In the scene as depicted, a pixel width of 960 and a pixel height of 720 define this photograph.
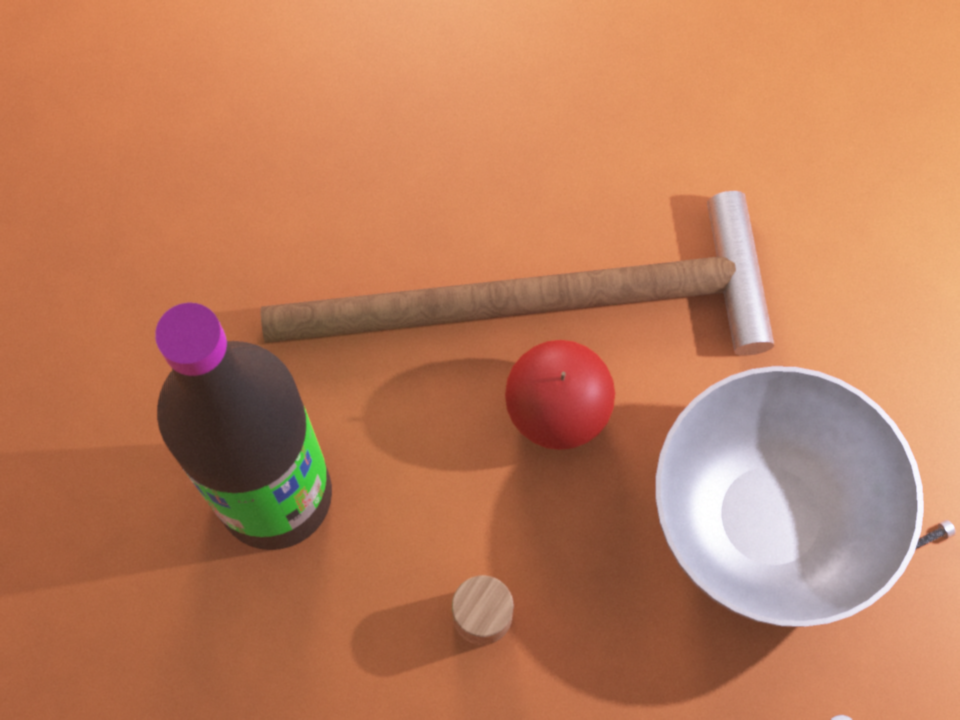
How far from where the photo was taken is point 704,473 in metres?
0.95

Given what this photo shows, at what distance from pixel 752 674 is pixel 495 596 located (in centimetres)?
17.1

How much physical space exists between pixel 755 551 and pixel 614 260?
0.22 meters

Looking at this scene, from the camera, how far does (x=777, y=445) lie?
3.160 ft

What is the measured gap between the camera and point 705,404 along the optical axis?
0.93 metres

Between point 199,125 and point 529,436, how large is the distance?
336 mm

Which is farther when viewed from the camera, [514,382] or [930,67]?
[930,67]

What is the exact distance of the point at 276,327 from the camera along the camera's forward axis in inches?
38.34

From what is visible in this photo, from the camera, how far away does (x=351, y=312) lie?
0.97 metres

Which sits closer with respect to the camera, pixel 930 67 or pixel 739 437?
pixel 739 437

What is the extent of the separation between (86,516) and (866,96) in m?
0.62

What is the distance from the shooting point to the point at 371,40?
1072 mm

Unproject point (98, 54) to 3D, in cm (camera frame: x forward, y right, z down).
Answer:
(106.8, -27.7, -22.2)

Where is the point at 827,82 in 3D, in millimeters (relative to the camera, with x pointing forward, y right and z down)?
(1061, 251, -200)

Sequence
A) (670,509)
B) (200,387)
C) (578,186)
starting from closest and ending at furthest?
(200,387) → (670,509) → (578,186)

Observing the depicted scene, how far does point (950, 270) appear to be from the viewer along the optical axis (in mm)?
1013

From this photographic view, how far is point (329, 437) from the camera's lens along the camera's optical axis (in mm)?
973

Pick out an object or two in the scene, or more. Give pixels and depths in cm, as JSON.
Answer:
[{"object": "cylinder", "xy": [482, 610], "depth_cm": 90.0}, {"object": "hammer", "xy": [559, 292], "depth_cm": 98.1}]
